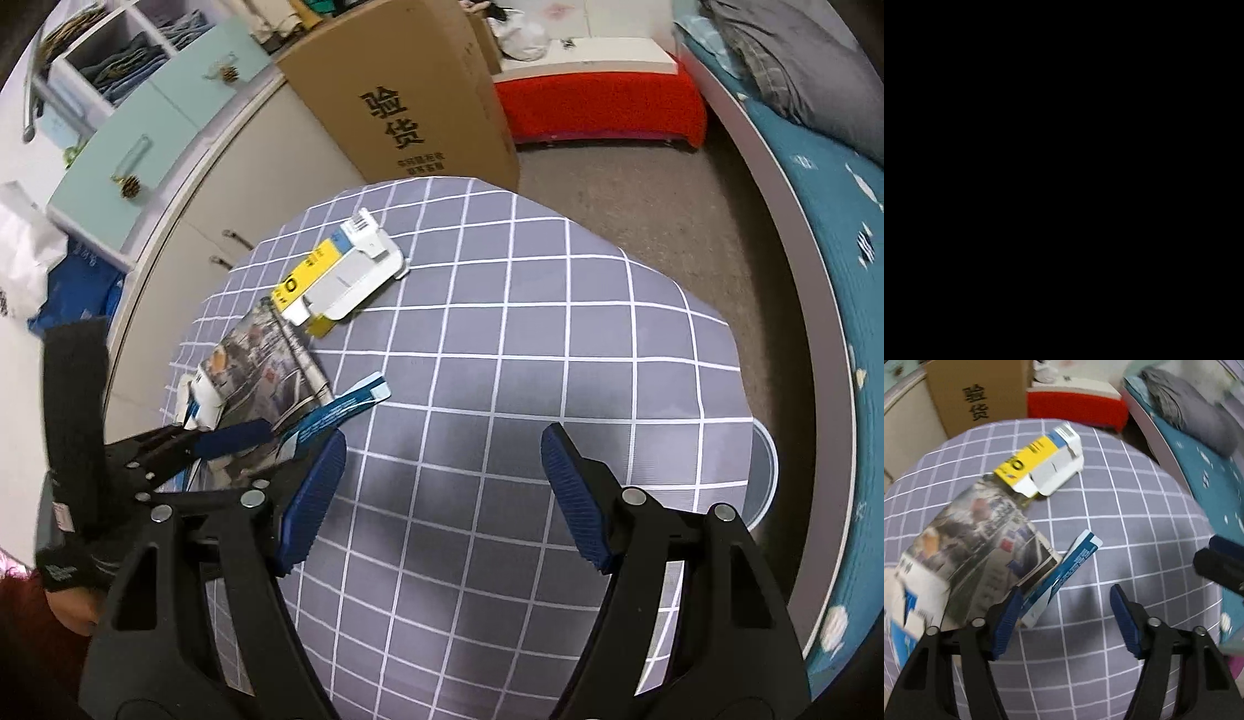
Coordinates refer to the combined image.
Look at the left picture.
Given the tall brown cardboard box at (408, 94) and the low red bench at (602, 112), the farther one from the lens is the low red bench.
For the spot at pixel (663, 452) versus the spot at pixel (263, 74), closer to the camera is the spot at pixel (663, 452).
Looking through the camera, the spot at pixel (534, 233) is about 217mm away.
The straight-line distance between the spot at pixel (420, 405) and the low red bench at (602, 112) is 1244mm.
